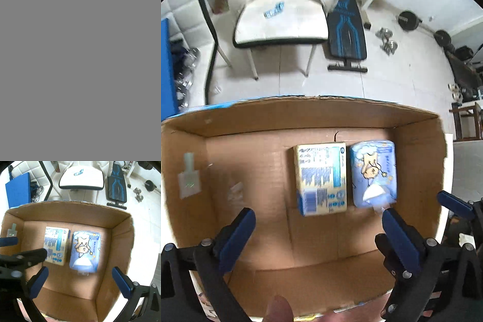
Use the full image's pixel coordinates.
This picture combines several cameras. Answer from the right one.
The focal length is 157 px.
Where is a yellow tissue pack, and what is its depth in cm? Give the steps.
Location: (320, 178)
Edges: (319, 143), (324, 215)
Apparent span = √((324 − 319)² + (215 − 143)²) = 72 px
Actual span ≈ 8.5 cm
Depth = focal length × actual span ÷ apparent span = 157 × 8.5 ÷ 72 = 18.5 cm
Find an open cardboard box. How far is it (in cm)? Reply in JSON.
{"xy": [256, 117], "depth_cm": 14.3}
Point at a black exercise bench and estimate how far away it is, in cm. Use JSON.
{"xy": [346, 29], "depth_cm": 73.5}
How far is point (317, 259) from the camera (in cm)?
22.1
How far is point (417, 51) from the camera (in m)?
1.049
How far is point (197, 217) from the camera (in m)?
0.141
